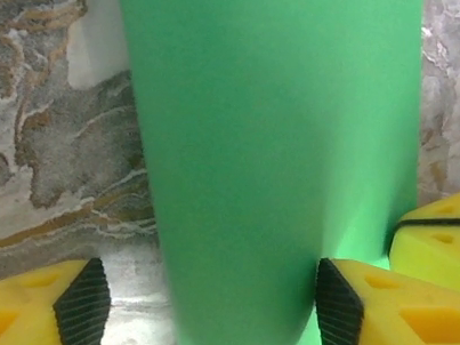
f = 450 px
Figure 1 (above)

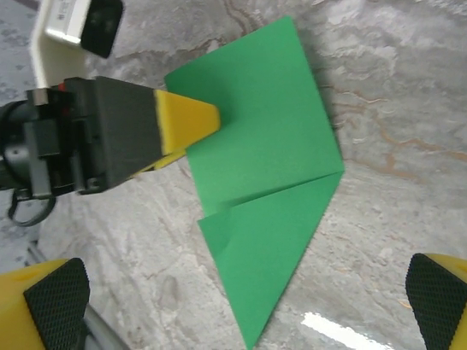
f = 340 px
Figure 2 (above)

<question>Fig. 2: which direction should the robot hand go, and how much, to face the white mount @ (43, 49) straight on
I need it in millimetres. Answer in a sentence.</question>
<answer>Move 121 millimeters left and 39 millimeters up.</answer>
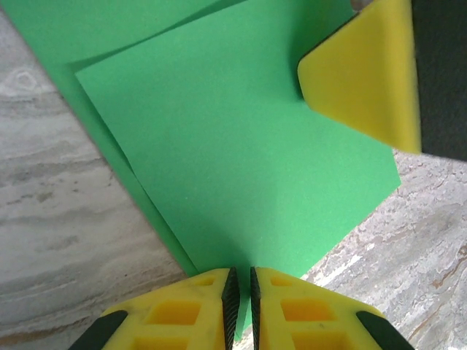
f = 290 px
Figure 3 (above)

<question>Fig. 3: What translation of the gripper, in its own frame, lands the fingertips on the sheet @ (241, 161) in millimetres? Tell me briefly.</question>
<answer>Estimate: 0 millimeters left, 38 millimeters up and 11 millimeters forward.</answer>
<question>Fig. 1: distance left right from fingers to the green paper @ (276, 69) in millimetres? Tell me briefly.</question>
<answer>13 millimeters right, approximately.</answer>
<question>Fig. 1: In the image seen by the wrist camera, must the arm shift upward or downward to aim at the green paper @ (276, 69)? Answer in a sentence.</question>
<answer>Shift up.</answer>
